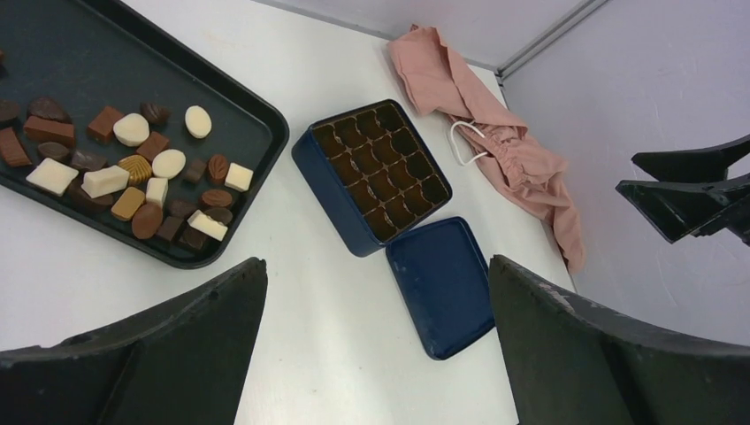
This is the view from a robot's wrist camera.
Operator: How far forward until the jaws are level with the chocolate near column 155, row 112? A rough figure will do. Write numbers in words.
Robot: Two hundred sixty-nine millimetres
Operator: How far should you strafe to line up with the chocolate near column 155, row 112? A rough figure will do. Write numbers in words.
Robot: Left: two hundred forty-three millimetres
